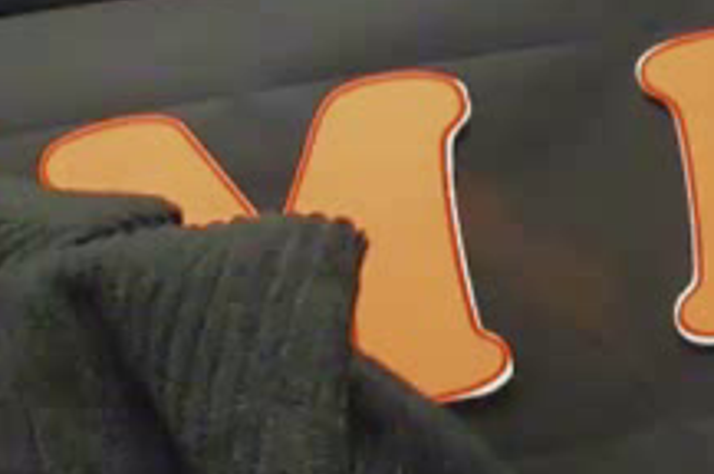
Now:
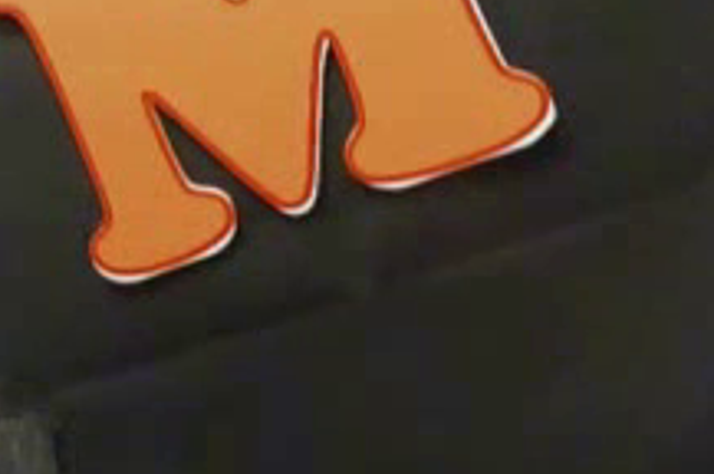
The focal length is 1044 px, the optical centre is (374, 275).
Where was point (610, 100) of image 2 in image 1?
[556, 365]
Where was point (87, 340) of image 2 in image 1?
out of view
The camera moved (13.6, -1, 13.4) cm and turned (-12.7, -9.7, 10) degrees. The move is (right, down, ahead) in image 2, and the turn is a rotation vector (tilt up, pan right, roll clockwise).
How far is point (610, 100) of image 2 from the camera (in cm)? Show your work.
In image 1: (556, 365)
Lens distortion: too large to triangulate
Depth by eye ≈ 73.0 cm
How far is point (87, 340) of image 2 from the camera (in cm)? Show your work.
In image 1: out of view, so can't triangulate
Depth by eye ≈ 80.9 cm
